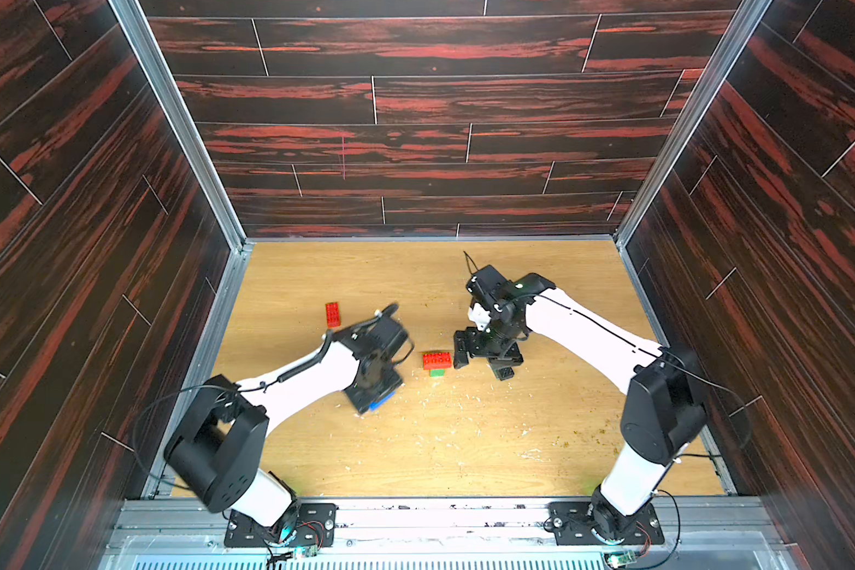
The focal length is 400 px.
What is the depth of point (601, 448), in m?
0.844
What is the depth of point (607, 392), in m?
0.921
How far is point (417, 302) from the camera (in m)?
1.074
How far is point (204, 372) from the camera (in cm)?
97.5
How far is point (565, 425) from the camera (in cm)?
87.8
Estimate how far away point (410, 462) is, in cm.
83.3
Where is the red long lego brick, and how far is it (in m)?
(435, 360), 0.906 m
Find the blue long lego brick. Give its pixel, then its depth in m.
(374, 405), 0.851 m
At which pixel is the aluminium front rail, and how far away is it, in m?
(458, 522), 0.767 m
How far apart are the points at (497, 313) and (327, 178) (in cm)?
64.3
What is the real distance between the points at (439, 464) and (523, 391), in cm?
25.6
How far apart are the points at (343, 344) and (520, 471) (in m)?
0.483
